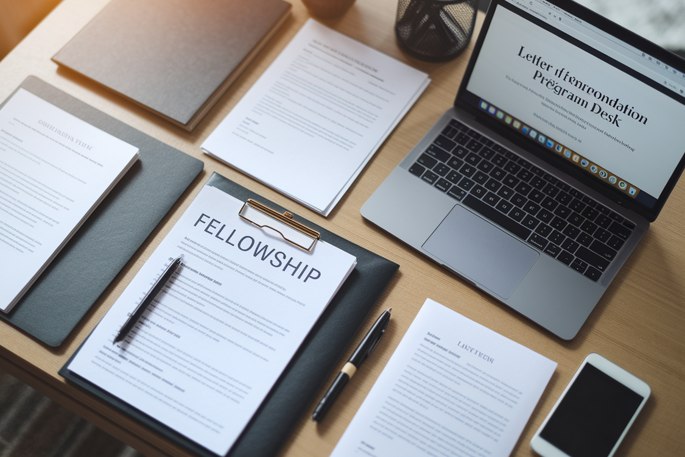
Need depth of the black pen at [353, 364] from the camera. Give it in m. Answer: It's about 0.698 m away.
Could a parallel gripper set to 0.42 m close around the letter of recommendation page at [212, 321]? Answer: Yes.
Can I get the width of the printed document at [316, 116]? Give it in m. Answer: Roughly 0.228 m.
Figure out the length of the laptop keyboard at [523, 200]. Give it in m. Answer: It's about 0.234 m long.
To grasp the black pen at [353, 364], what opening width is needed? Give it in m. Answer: Something like 0.011 m.
